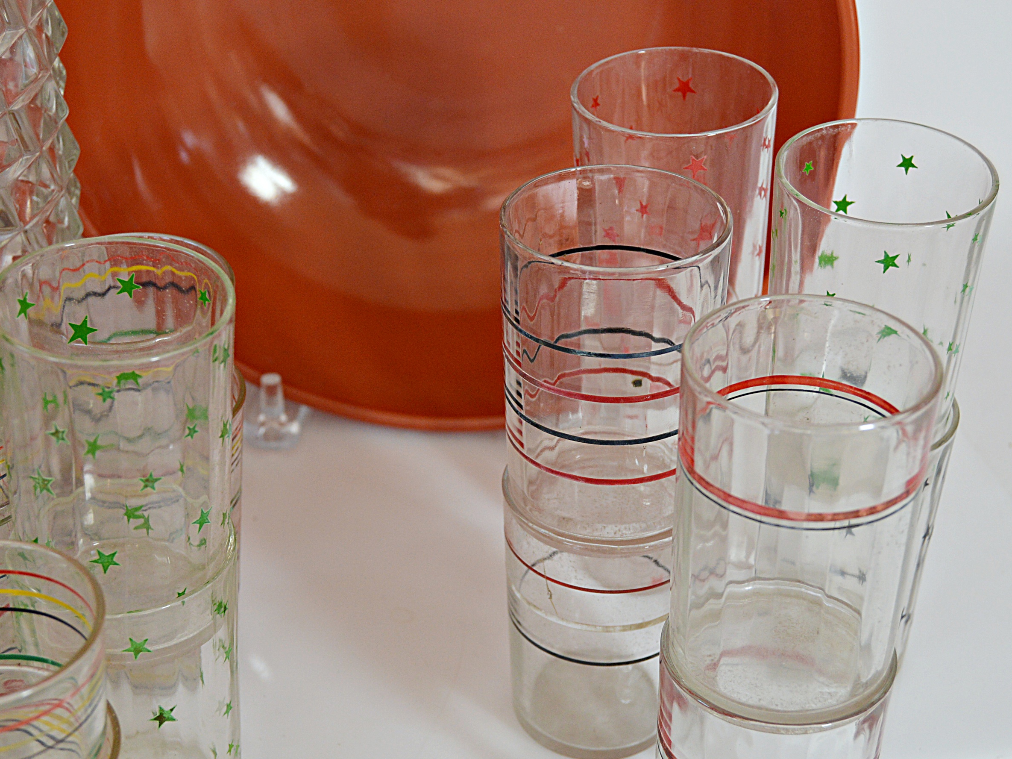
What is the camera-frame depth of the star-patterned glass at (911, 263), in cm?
64.6
